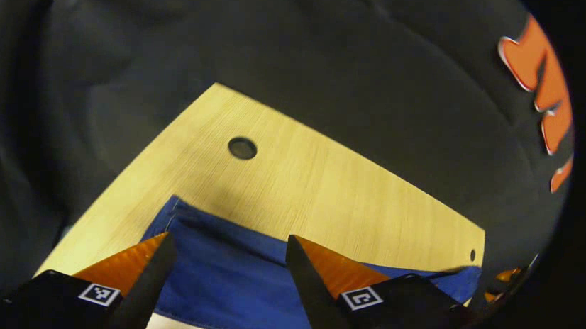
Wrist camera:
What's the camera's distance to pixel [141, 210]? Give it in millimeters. 274 mm.
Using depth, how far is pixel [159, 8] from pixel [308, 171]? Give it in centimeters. 48.9 cm.
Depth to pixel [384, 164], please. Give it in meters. 0.546 m.
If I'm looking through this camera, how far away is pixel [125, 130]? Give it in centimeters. 56.9 cm.
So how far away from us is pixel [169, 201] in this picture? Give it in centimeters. 29.7 cm.
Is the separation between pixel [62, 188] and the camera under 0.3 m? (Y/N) N.
